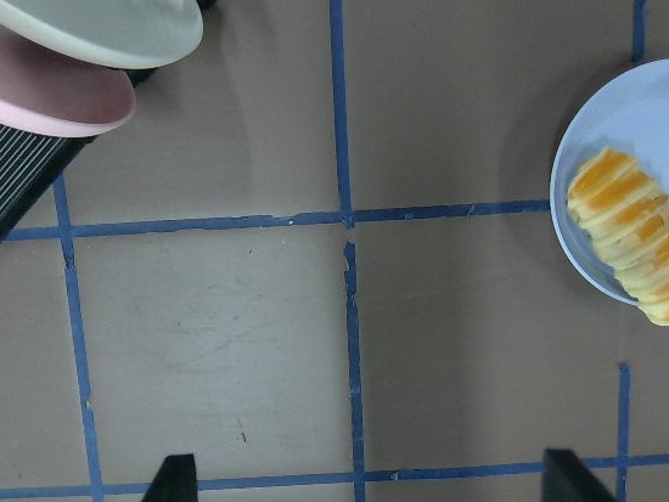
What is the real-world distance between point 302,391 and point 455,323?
149 millimetres

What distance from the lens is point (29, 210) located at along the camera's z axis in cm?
47.1

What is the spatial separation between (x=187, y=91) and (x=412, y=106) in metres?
0.181

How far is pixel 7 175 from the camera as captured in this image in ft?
1.473

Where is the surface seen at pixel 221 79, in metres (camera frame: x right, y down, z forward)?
(-0.090, -0.137, 0.454)

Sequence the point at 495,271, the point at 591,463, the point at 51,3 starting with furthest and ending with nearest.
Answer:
the point at 591,463, the point at 495,271, the point at 51,3

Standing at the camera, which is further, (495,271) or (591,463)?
(591,463)

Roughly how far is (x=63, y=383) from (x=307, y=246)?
251mm

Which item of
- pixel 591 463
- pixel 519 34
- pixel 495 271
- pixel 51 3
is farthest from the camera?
pixel 591 463

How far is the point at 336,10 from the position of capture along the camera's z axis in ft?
1.460

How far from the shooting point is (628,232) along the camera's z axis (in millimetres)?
472

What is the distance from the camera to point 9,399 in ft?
1.652

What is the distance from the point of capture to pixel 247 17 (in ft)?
1.460

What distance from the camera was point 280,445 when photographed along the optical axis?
20.37 inches

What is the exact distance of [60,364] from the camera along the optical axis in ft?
1.635

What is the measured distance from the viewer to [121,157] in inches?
18.28

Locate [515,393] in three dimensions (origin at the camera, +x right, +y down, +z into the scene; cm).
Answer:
(16.3, 12.9, 51.4)

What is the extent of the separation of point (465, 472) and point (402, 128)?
0.319 meters

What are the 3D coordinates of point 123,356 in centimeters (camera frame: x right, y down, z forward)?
(-18.6, 9.3, 49.8)

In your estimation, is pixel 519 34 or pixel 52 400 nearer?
pixel 519 34

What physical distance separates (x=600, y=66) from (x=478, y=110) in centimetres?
10.2

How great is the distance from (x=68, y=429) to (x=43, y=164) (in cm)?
23.9

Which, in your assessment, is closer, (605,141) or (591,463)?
(605,141)
